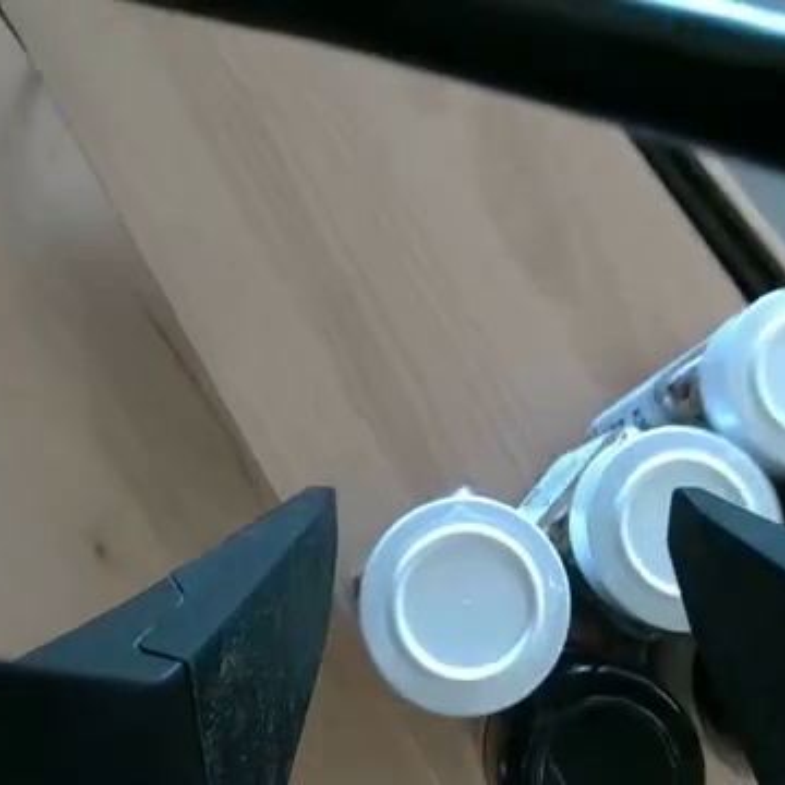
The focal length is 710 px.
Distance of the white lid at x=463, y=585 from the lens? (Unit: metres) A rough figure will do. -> Approx. 0.15 metres.
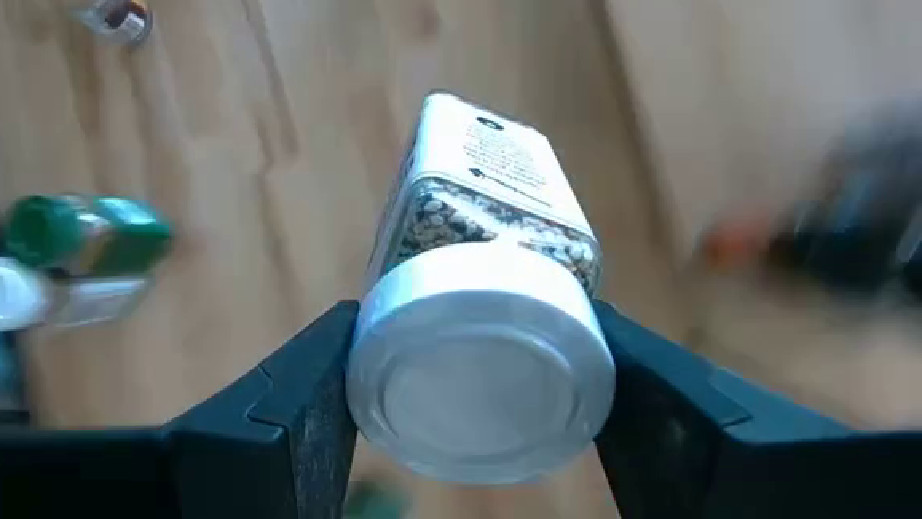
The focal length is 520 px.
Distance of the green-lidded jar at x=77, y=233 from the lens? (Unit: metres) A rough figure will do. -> Approx. 0.32 metres.
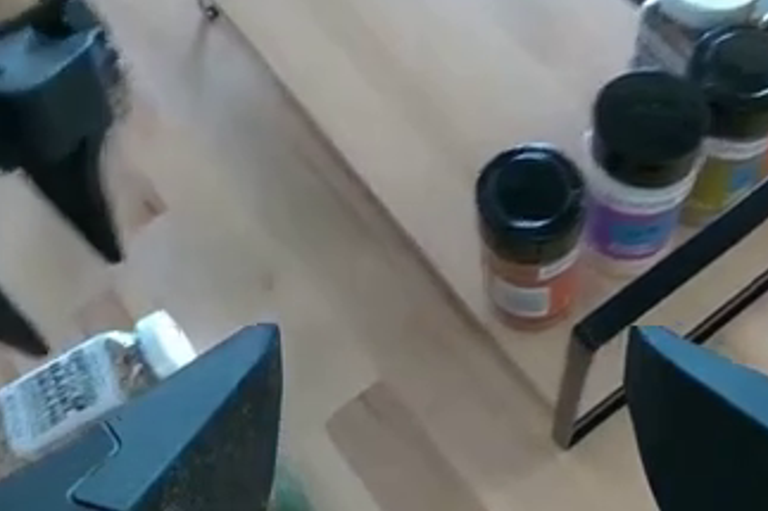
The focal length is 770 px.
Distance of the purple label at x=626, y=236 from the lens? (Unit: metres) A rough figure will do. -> Approx. 0.35 metres.
